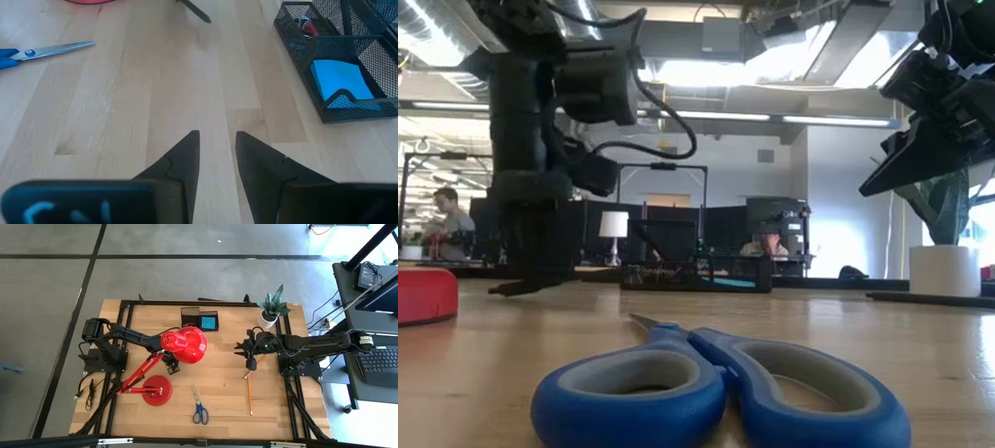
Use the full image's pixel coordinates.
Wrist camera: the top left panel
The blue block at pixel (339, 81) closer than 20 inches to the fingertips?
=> Yes
